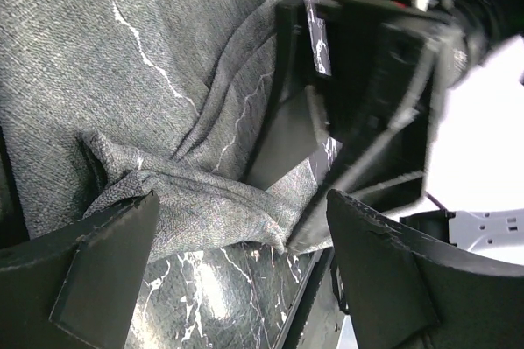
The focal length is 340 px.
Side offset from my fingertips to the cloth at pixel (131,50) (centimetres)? About 4.9 cm left.
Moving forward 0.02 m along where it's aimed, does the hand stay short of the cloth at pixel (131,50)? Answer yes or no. yes
